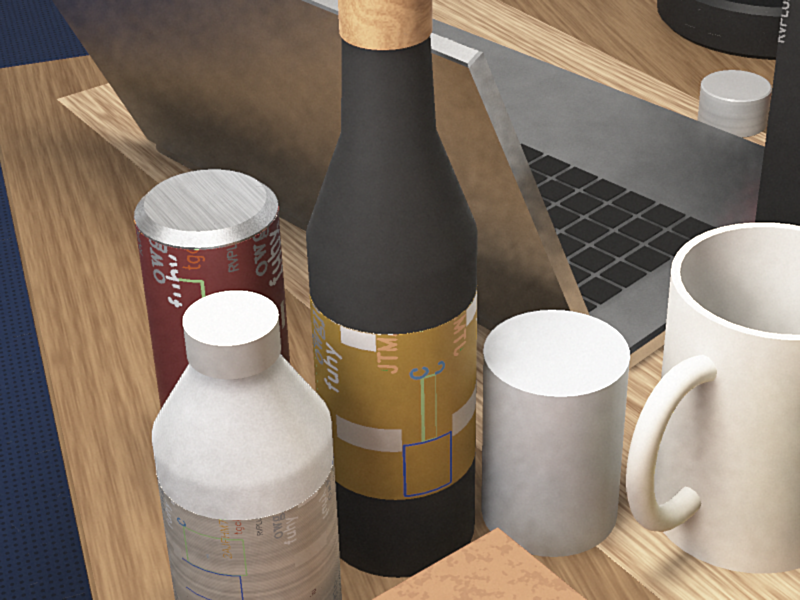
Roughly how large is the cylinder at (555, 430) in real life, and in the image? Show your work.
Physical span ~ 9.5 cm
Edges: (553, 556), (557, 310)
Apparent span = sqrt((557 - 553)**2 + (556 - 310)**2) = 246 px
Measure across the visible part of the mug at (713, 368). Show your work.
Physical span ~ 12.8 cm
Edges: (713, 230), (713, 564)
Apparent span = 564 - 230 = 334 px
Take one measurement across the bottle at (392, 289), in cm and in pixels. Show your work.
Physical span ~ 5.8 cm
Edges: (309, 289), (476, 289)
Apparent span = 476 - 309 = 167 px
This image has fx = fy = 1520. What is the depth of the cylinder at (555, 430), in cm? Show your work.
Distance = focal length * physical span / apparent span = 1520 * 9.5 / 246 = 58.7 cm
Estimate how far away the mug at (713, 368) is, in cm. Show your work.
Distance = focal length * physical span / apparent span = 1520 * 12.8 / 334 = 58.3 cm
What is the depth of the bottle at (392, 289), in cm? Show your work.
Distance = focal length * physical span / apparent span = 1520 * 5.8 / 167 = 52.8 cm
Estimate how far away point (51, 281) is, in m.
0.762
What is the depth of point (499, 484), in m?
0.586
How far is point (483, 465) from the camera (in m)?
0.597
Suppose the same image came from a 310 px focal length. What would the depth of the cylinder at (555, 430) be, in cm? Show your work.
Distance = focal length * physical span / apparent span = 310 * 9.5 / 246 = 12.0 cm
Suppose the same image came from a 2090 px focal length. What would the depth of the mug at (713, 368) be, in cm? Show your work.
Distance = focal length * physical span / apparent span = 2090 * 12.8 / 334 = 80.1 cm
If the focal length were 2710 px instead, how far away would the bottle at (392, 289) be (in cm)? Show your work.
Distance = focal length * physical span / apparent span = 2710 * 5.8 / 167 = 94.1 cm
